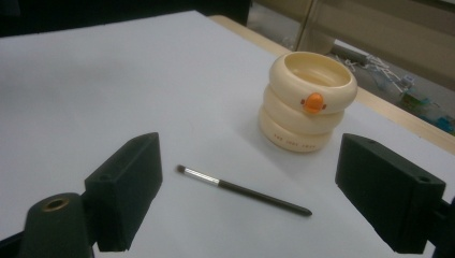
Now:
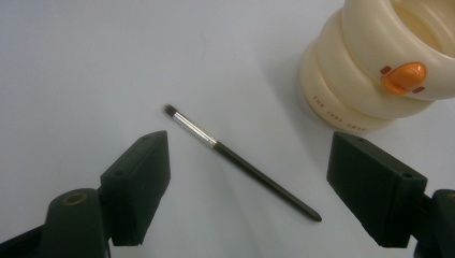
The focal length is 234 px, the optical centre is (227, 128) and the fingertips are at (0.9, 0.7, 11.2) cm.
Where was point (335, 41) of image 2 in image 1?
[272, 98]
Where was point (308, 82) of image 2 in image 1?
[267, 128]
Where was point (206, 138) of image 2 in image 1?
[211, 179]
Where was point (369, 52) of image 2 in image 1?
[290, 96]
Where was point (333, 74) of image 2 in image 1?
[279, 116]
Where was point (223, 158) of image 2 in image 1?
[227, 190]
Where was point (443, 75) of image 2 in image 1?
[332, 95]
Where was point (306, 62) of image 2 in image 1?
[262, 118]
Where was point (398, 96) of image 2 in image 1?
[319, 114]
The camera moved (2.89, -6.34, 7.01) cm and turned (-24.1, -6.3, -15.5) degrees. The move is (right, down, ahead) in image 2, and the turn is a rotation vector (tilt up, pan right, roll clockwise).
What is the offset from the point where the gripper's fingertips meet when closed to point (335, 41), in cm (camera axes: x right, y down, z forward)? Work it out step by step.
Match in image 1: (272, 98)
Lens distortion: small
With the camera's turn undone = (272, 98) rotated by (24.1, 6.3, 15.5) degrees = (331, 4)
Shift in y = 4 - 41 = -37 px
Pixels from centre = 4 - 128 = -124 px
Depth = (focal length * move down - pixels from centre * move ahead) / shift = (234 * (-6.34) - (-124) * 7.01) / (-37) = (-1483.56 - (-869.24)) / (-37) = -614.32 / (-37) = 16.6 cm
Right of the camera = (x - centre x) * depth / focal length = (335 - 227) * 16.6 / 234 = 7.7 cm
Down from the camera = (y - centre y) * depth / focal length = (41 - 128) * 16.6 / 234 = -6.2 cm
From the fingertips = (right, down, depth) - fingertips = (7.7, -6.2, 16.6) - (0.9, 0.7, 11.2) = (6.8, -6.9, 5.4) cm
Between the fingers? no
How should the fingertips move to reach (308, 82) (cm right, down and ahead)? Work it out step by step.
Match in image 1: (267, 128)
Lens distortion: small
With the camera's turn undone = (267, 128) rotated by (24.1, 6.3, 15.5) degrees = (312, 40)
Shift in y = 40 - 82 = -42 px
Pixels from centre = 40 - 128 = -88 px
Depth = (focal length * move down - pixels from centre * move ahead) / shift = (234 * (-6.34) - (-88) * 7.01) / (-42) = (-1483.56 - (-616.88)) / (-42) = -866.68 / (-42) = 20.6 cm
Right of the camera = (x - centre x) * depth / focal length = (308 - 227) * 20.6 / 234 = 7.1 cm
Down from the camera = (y - centre y) * depth / focal length = (82 - 128) * 20.6 / 234 = -4.0 cm
From the fingertips = (right, down, depth) - fingertips = (7.1, -4.0, 20.6) - (0.9, 0.7, 11.2) = (6.2, -4.7, 9.4) cm
Between the fingers? no
